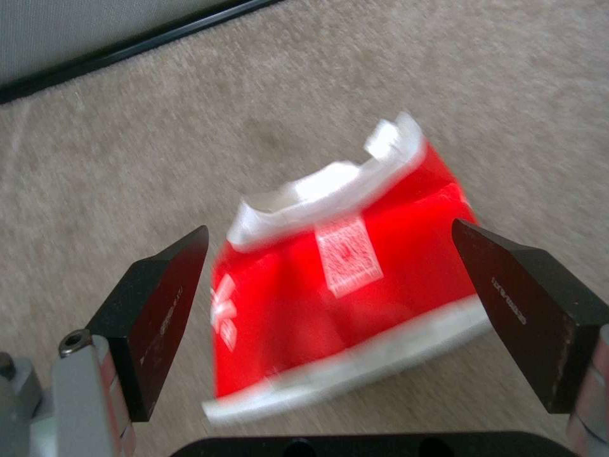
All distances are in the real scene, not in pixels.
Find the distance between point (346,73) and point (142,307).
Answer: 218 mm
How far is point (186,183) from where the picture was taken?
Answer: 236 mm
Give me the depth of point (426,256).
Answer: 167 mm
